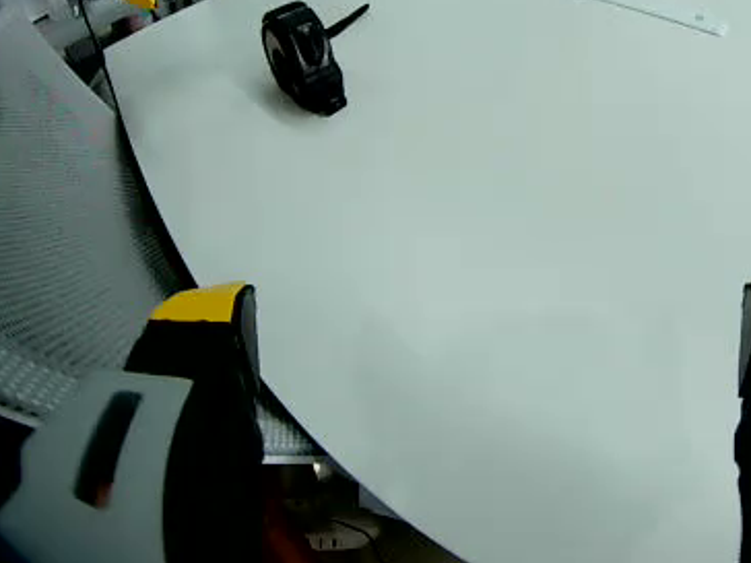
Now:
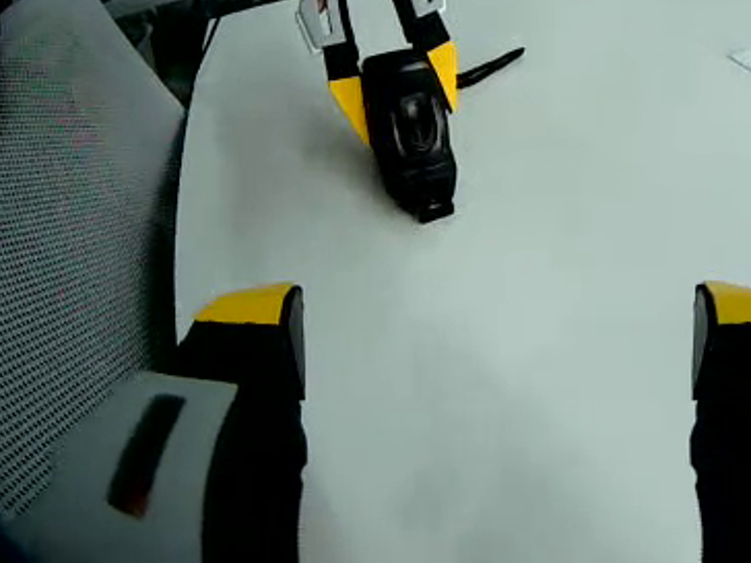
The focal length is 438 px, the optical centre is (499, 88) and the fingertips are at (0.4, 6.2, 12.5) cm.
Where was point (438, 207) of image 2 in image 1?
[336, 100]
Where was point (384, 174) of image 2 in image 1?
[289, 91]
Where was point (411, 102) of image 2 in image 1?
[305, 27]
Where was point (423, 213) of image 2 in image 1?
[327, 108]
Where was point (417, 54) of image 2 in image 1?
[302, 5]
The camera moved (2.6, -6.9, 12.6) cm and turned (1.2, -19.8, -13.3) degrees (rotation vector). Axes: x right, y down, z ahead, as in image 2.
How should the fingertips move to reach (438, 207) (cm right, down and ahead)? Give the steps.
In image 1: (336, 100)
Lens distortion: small
With the camera's turn undone = (336, 100) rotated by (-1.2, 19.8, 13.3) degrees = (494, 90)
Disparity in y = 90 - 207 = -117 px
Pixels from centre = 90 - 88 = 2 px
Depth = (focal length * move down - pixels from centre * move ahead) / disparity = (438 * (-6.9) - 2 * 12.6) / (-117) = (-3022.2 - 25.2) / (-117) = -3047.4 / (-117) = 26.0 cm
Right of the camera ~ -3.7 cm
Down from the camera ~ 7.3 cm
From the fingertips = (right, down, depth) - fingertips = (-3.7, 7.3, 26.0) - (0.4, 6.2, 12.5) = (-4.1, 1.1, 13.5) cm
Between the fingers? no
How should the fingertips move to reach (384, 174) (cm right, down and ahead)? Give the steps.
In image 1: (289, 91)
Lens distortion: large, but it has little effect on this depth
With the camera's turn undone = (289, 91) rotated by (-1.2, 19.8, 13.3) degrees = (457, 72)
Disparity in y = 72 - 174 = -102 px
Pixels from centre = 72 - 88 = -16 px
Depth = (focal length * move down - pixels from centre * move ahead) / disparity = (438 * (-6.9) - (-16) * 12.6) / (-102) = (-3022.2 - (-201.6)) / (-102) = -2820.6 / (-102) = 27.7 cm
Right of the camera ~ -7.5 cm
Down from the camera ~ 5.6 cm
From the fingertips = (right, down, depth) - fingertips = (-7.5, 5.6, 27.7) - (0.4, 6.2, 12.5) = (-7.9, -0.6, 15.2) cm
Between the fingers? no
